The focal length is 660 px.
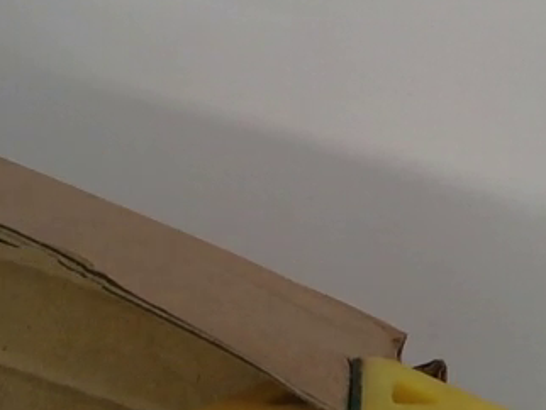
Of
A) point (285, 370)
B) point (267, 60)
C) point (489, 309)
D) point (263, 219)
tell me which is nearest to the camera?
point (285, 370)

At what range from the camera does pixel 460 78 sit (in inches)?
10.19

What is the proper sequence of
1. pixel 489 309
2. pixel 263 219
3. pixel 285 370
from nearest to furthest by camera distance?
pixel 285 370 → pixel 489 309 → pixel 263 219

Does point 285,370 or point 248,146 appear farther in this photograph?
point 248,146

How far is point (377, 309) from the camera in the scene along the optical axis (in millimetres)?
219

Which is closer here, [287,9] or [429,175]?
[429,175]

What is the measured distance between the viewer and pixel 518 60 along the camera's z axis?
0.259m

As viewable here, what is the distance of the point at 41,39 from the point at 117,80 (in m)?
0.046

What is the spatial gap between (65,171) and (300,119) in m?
0.093

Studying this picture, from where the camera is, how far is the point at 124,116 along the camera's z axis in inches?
10.79

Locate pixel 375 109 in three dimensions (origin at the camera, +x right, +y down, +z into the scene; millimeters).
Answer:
(41, -38, 258)

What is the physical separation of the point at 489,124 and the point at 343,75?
0.063 m

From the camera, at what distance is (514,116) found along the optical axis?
24.6cm

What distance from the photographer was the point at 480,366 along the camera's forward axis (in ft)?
0.673

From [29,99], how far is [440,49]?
6.79 inches

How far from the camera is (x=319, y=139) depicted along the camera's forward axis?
0.255 meters

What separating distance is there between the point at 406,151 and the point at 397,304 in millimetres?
60

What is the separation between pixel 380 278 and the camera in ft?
0.735

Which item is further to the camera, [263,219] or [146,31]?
[146,31]

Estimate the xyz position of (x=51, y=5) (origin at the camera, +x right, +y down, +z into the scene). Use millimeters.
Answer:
(-102, -92, 312)

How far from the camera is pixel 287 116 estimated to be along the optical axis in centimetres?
26.2

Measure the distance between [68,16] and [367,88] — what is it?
0.471 feet

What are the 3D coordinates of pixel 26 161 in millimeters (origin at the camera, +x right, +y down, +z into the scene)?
(-96, -17, 270)
